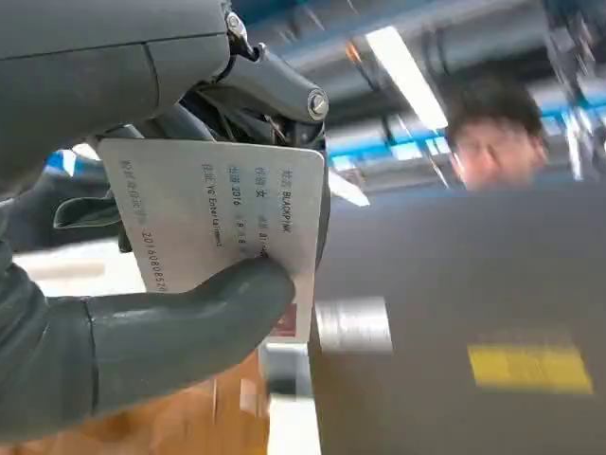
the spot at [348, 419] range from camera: 35.9cm
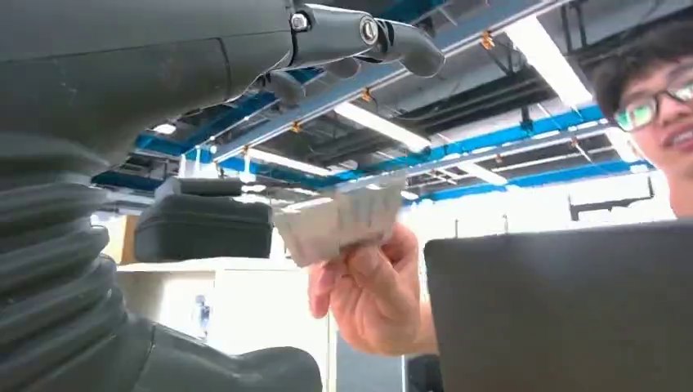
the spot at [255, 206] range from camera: 64.4cm
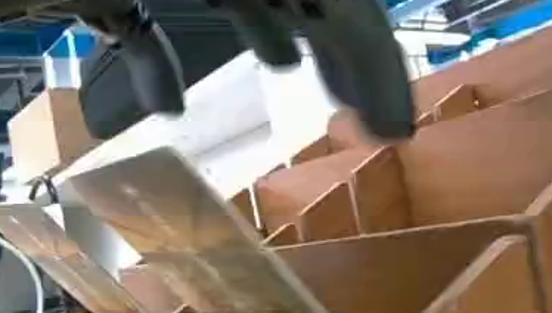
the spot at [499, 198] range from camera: 19.6cm
